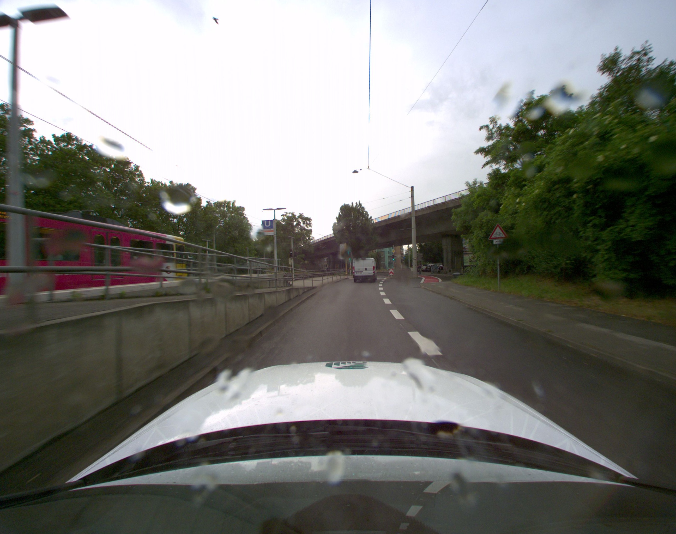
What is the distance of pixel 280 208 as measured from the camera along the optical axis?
1529cm

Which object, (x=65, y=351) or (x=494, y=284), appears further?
(x=494, y=284)

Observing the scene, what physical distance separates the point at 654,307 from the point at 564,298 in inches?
82.0

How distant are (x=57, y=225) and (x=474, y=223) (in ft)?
62.0

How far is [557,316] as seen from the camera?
6339mm

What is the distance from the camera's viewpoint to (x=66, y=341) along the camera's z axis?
2.13 meters

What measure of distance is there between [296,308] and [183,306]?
214 inches

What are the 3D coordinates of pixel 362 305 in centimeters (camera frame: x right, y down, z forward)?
(79, 153, 993)

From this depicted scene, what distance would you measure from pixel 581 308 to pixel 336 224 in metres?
35.7

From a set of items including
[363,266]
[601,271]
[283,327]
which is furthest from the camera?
[363,266]

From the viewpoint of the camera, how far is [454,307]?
9084mm

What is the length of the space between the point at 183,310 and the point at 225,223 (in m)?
46.9

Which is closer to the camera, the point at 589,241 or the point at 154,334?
the point at 154,334

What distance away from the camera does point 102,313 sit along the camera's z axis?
247 centimetres

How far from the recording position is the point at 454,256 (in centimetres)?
4198

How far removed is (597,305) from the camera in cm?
698

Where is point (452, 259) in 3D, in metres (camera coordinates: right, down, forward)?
(18.17, -0.93, 41.75)

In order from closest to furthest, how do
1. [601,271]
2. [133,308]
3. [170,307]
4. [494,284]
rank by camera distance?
[133,308], [170,307], [601,271], [494,284]

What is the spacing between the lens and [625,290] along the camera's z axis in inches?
288

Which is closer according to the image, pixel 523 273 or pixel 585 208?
pixel 585 208

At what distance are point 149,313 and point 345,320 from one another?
476 cm

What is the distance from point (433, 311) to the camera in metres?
8.24

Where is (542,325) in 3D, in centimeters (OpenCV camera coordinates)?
(457, 136, 579)
